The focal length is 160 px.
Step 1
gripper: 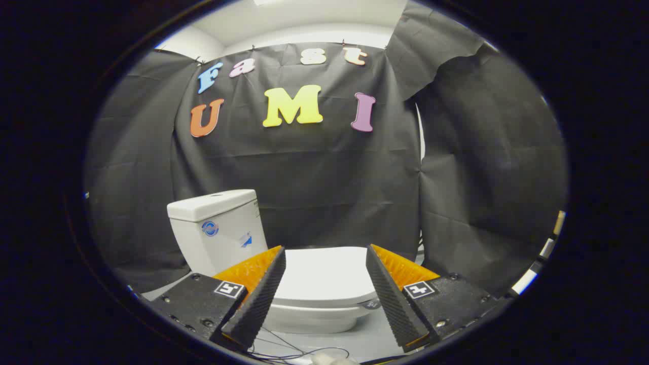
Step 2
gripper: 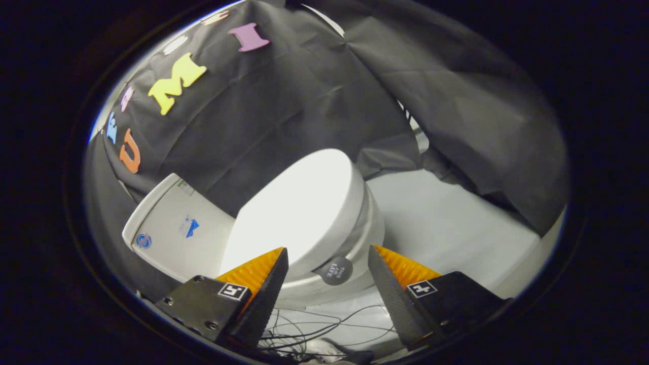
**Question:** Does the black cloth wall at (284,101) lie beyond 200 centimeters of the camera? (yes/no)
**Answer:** No

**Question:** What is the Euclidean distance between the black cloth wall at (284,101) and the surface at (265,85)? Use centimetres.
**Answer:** 16.0 centimeters

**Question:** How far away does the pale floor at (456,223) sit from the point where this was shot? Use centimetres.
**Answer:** 47.9 centimeters

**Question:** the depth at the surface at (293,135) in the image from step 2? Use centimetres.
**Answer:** 89.5 centimeters

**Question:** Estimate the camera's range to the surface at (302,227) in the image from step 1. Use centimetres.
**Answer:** 113.1 centimeters

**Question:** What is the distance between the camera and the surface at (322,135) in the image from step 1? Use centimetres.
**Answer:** 100.4 centimeters

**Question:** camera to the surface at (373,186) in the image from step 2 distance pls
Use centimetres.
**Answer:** 98.6 centimeters

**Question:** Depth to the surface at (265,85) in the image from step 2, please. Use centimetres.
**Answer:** 65.9 centimeters

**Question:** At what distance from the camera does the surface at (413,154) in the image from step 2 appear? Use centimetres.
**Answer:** 86.9 centimeters

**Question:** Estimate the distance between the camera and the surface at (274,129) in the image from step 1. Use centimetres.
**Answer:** 97.1 centimeters

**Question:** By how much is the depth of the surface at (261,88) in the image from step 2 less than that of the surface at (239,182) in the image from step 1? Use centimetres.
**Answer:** 36.1 centimeters

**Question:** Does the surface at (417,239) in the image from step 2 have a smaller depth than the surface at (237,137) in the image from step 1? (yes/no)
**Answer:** Yes

